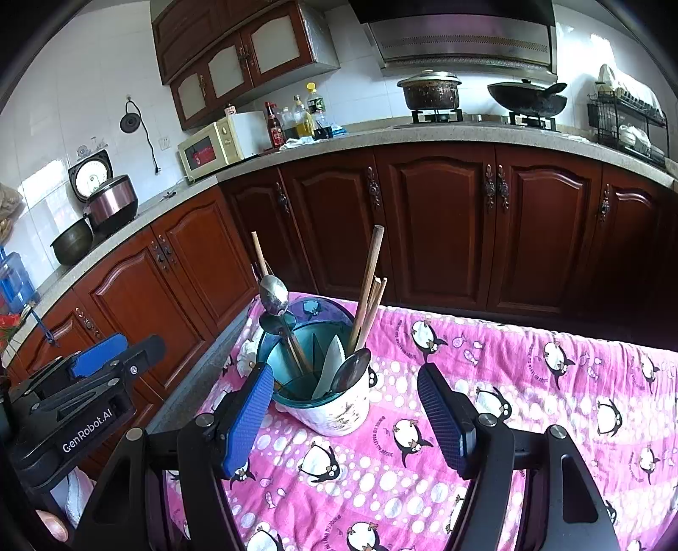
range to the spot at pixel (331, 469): 269 mm
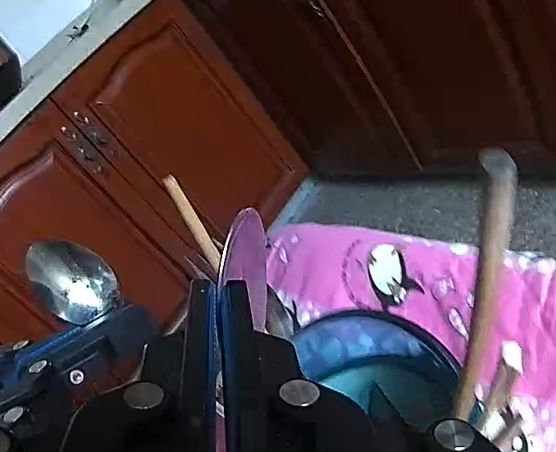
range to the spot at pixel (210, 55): 1225 mm
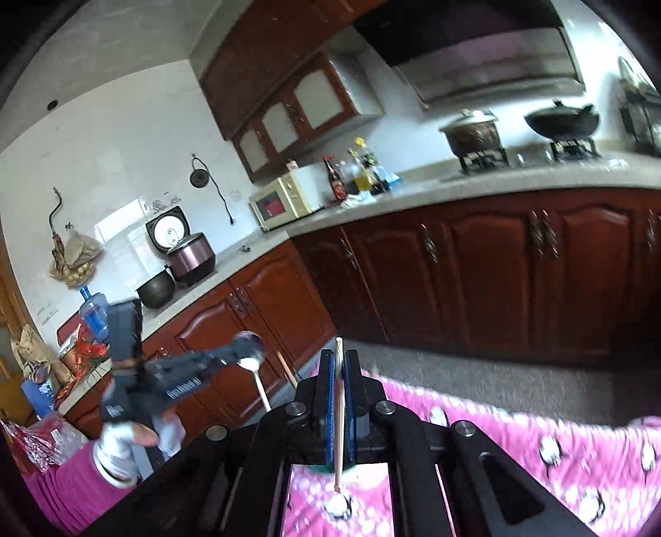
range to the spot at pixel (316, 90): 1012 mm
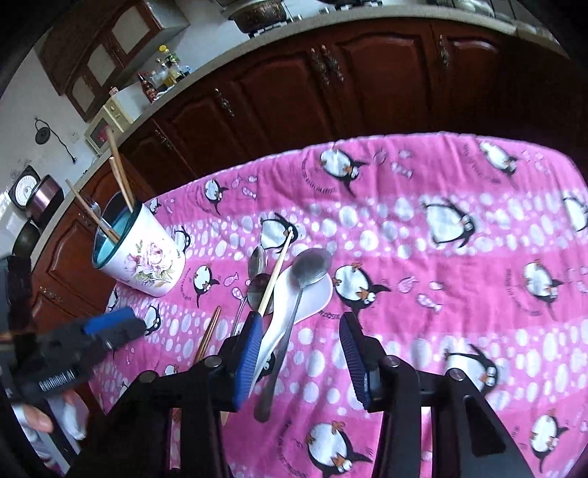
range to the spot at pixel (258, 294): 232 mm
